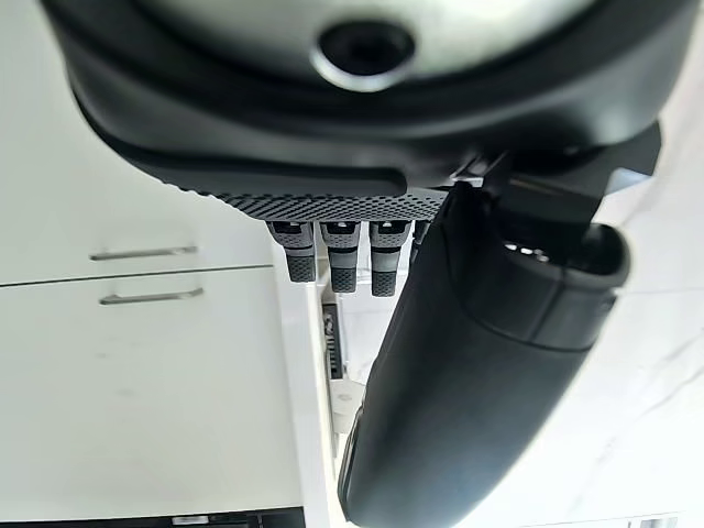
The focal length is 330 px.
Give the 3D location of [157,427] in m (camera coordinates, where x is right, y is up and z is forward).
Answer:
(-0.347, -0.250, 0.553)

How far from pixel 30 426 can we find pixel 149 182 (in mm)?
477

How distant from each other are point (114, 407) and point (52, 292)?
0.673 feet

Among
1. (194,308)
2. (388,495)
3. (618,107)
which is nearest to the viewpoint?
(618,107)

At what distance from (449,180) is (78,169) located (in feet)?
1.864

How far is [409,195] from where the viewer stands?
84 mm

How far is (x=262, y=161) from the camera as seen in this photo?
6.0 centimetres

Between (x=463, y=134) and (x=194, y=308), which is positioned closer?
(x=463, y=134)

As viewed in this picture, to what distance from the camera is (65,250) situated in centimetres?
47.5

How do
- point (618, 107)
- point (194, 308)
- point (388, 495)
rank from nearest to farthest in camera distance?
point (618, 107), point (388, 495), point (194, 308)

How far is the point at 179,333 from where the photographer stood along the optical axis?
0.510 metres

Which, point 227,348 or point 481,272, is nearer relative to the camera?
point 481,272

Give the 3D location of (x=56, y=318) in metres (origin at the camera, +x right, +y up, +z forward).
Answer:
(-0.470, -0.063, 0.503)

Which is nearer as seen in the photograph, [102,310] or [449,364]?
[449,364]

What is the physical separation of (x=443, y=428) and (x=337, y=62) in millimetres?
68

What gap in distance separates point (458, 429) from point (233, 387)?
541 millimetres

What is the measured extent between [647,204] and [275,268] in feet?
3.115

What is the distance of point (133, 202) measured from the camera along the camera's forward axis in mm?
458

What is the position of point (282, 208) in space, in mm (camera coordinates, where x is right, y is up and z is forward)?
(-24, 19, 92)

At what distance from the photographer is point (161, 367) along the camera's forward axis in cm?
52.5

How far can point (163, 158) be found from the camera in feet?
0.206

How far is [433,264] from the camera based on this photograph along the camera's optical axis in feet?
0.207

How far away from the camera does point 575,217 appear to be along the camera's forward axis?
0.053 meters
